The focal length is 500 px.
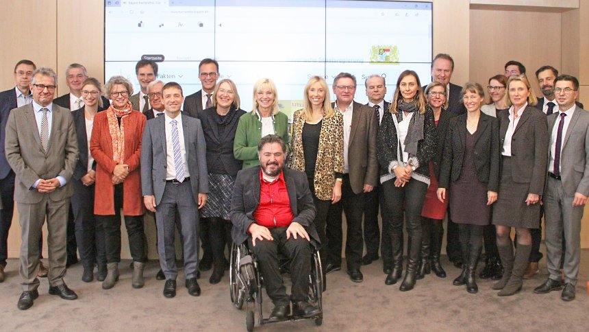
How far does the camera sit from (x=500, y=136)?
3.70m

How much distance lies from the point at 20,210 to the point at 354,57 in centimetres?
328

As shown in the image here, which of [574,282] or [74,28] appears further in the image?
[74,28]

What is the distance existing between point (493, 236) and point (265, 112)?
2.16 m

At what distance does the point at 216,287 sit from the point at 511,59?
4.38 meters

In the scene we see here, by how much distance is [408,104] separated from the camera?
3.81 metres

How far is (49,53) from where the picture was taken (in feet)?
15.7

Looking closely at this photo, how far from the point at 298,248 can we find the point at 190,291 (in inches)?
43.9

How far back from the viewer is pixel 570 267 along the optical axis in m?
3.68

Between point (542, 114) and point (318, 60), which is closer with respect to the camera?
point (542, 114)

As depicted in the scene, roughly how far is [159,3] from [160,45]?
41cm

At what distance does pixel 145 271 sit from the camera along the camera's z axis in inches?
173

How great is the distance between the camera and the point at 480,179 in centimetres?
370

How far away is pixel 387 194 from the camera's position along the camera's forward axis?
3.89m

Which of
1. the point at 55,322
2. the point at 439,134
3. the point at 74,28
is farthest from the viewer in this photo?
the point at 74,28

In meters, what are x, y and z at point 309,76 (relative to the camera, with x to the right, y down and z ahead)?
(0.15, -0.90, 5.09)

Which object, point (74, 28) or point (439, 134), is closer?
point (439, 134)

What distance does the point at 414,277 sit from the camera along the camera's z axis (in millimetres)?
3871

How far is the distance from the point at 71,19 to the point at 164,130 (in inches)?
77.4

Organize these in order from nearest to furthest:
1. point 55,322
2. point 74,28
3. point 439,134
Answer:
1. point 55,322
2. point 439,134
3. point 74,28

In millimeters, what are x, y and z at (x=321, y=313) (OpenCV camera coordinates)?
(163, 885, 3029)

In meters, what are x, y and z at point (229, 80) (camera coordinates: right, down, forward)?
(-0.51, -0.66, 3.90)

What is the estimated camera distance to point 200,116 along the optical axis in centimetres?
400
